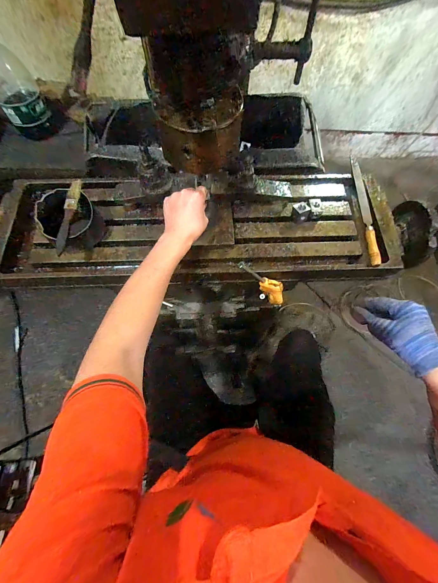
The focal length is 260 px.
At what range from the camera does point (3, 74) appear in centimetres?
101.4

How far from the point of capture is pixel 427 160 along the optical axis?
1813 mm

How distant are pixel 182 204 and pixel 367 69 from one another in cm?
157.3

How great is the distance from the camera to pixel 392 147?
1716 millimetres

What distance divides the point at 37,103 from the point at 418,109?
6.575 ft

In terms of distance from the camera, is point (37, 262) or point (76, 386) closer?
point (76, 386)

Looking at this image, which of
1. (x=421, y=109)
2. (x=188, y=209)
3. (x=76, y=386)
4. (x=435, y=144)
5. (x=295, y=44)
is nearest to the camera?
(x=76, y=386)

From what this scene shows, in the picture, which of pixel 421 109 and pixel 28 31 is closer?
pixel 28 31

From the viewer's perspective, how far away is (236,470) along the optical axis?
31.6 centimetres

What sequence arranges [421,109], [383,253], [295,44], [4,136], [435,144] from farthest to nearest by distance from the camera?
[435,144] > [421,109] > [4,136] > [383,253] > [295,44]

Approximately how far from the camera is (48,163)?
1.242 m

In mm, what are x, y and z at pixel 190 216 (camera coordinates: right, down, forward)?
(-47, -122, 416)

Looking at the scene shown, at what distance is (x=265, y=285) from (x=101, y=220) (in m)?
0.361

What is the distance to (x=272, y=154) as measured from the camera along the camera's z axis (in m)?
0.575

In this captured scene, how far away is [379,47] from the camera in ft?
4.025

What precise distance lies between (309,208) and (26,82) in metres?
1.346

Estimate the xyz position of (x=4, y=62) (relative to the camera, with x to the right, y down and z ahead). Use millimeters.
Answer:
(-833, -891, 990)

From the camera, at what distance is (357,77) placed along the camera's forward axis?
133.7 centimetres

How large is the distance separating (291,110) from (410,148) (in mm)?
1598

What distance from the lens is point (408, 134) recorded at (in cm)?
163.3

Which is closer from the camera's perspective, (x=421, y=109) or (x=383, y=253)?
(x=383, y=253)

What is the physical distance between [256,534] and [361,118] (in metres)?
2.022

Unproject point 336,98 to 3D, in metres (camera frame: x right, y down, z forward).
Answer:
(0.657, -1.081, 1.426)
